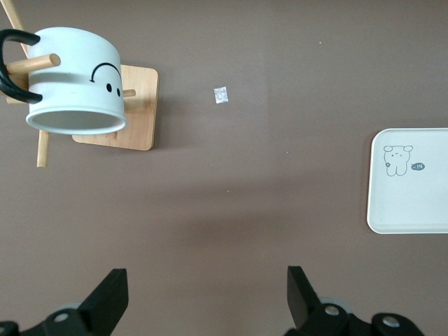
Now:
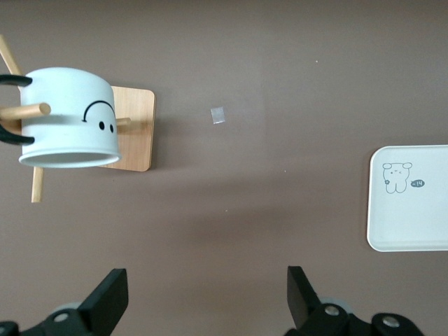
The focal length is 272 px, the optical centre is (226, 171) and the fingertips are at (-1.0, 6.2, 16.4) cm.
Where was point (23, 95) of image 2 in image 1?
[30, 54]
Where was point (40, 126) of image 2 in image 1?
[48, 84]
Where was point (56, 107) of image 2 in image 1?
[64, 65]
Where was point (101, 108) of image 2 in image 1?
[108, 70]
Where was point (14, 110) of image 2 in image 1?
[23, 62]
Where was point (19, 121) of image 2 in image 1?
[26, 78]
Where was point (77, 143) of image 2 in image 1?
[85, 102]
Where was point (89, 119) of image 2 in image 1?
[96, 79]
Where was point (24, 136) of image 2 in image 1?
[32, 92]
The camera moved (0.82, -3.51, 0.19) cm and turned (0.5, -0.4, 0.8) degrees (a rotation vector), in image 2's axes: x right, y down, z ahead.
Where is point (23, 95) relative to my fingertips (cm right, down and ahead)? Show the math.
Match in image 1: (30, 54)
Lens distortion: small
Corrected for the turn = (30, 54) rotated by (-0.5, 0.4, -0.8) degrees = (32, 60)
Shift in y = 60 − 95 = -35 px
Pixels from centre = 60 − 171 = -111 px
Depth = (focal length × move down − pixels from centre × move ahead) ÷ shift = (272 × (-3.51) − (-111) × 0.19) ÷ (-35) = (-954.72 − (-21.09)) ÷ (-35) = -933.63 ÷ (-35) = 26.7 cm
Right of the camera ≈ -20.1 cm
Down from the camera ≈ -7.5 cm
From the fingertips = (right, down, depth) − fingertips = (-20.1, -7.5, 26.7) − (-1.0, 6.2, 16.4) = (-19.1, -13.7, 10.3) cm
Between the fingers? no
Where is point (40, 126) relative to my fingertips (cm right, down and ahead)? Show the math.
Match in image 1: (48, 84)
Lens distortion: small
Corrected for the turn = (48, 84) rotated by (-0.5, 0.4, -0.8) degrees = (50, 89)
Shift in y = 89 − 126 = -37 px
Pixels from centre = 89 − 171 = -82 px
Depth = (focal length × move down − pixels from centre × move ahead) ÷ shift = (272 × (-3.51) − (-82) × 0.19) ÷ (-37) = (-954.72 − (-15.58)) ÷ (-37) = -939.14 ÷ (-37) = 25.4 cm
Right of the camera = (x − centre x) × depth ÷ focal length = (40 − 226) × 25.4 ÷ 272 = -17.4 cm
Down from the camera = (y − centre y) × depth ÷ focal length = (126 − 171) × 25.4 ÷ 272 = -4.2 cm
From the fingertips = (right, down, depth) − fingertips = (-17.4, -4.2, 25.4) − (-1.0, 6.2, 16.4) = (-16.4, -10.4, 9.0) cm
Between the fingers? no
